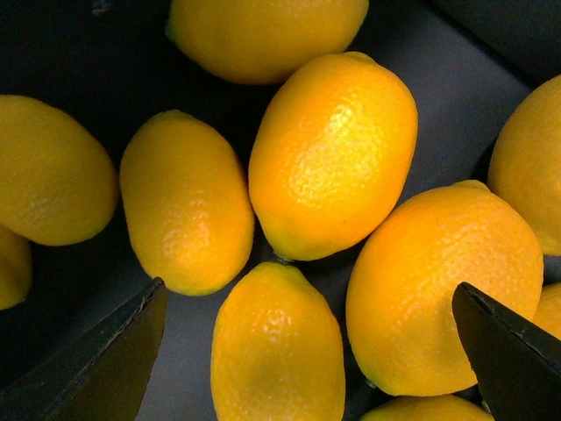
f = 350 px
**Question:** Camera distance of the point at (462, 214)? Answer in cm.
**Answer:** 11.9

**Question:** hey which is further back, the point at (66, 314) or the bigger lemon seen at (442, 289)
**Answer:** point at (66, 314)

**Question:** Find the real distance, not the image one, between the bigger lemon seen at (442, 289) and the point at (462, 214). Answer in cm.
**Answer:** 2.7

